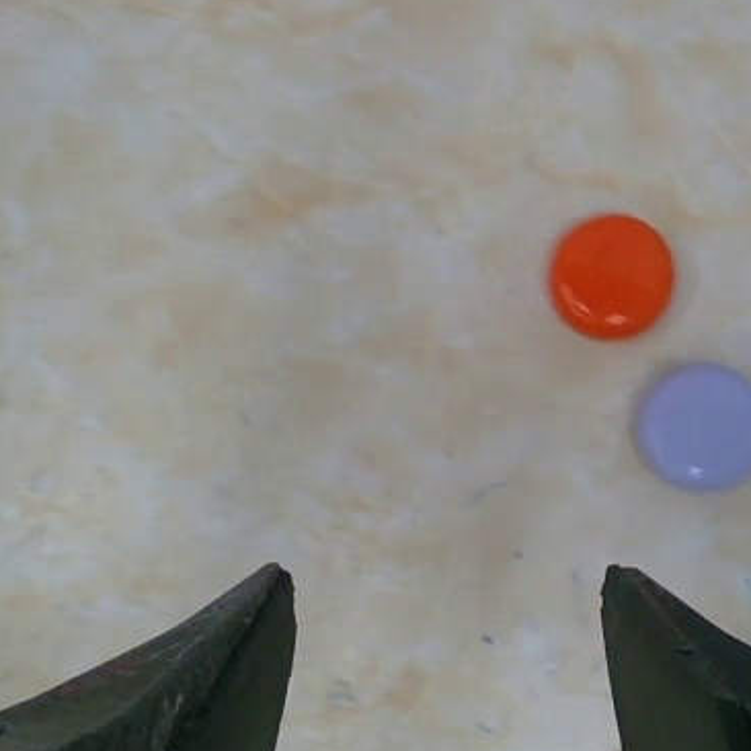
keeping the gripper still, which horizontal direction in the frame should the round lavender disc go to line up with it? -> Left.
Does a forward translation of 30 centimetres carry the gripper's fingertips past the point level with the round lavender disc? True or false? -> True.
